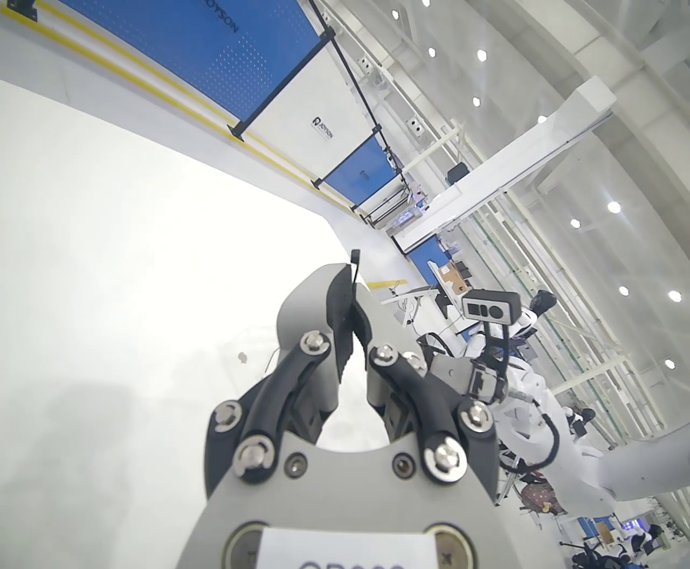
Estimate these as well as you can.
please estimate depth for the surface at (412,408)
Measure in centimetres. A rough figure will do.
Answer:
Roughly 8 centimetres from the viewpoint.
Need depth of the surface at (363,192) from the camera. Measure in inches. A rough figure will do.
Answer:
Estimated at 181 inches.
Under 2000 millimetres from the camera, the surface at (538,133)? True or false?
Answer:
false
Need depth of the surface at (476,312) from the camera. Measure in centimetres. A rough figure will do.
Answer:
Maybe 34 centimetres.
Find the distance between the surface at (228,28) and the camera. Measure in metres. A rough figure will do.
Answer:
I'd estimate 1.56 metres.
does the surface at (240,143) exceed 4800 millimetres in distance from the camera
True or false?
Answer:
false
